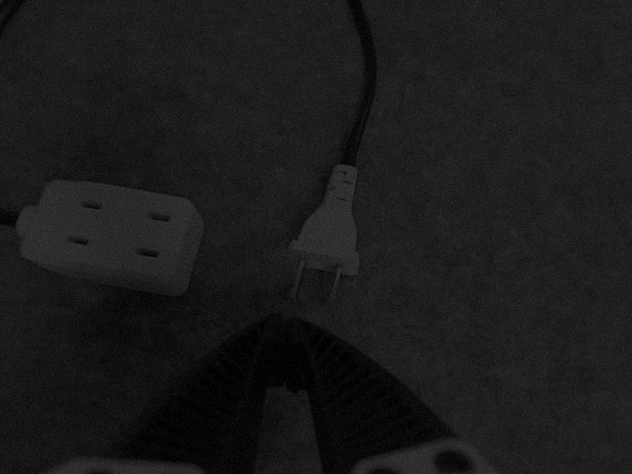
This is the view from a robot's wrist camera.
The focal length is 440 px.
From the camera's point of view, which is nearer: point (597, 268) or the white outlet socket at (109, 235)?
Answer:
The white outlet socket at (109, 235).
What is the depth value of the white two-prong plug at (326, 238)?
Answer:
Estimated at 14.6 centimeters.
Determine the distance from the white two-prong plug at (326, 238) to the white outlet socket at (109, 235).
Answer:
Close to 6.7 centimeters.
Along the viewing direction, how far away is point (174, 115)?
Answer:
It's 17.2 centimeters away.
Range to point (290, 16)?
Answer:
It's about 18.9 centimeters away.
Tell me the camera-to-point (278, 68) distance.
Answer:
Roughly 18.1 centimeters from the viewpoint.
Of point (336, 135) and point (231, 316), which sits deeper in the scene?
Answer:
Point (336, 135) is further away.
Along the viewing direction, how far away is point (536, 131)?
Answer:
The camera is 17.6 centimeters from point (536, 131).
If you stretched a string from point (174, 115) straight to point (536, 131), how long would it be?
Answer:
I get 14.1 centimeters.
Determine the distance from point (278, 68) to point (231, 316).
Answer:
Somewhere around 10.1 centimeters.
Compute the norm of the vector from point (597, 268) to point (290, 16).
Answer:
About 15.6 centimeters apart.
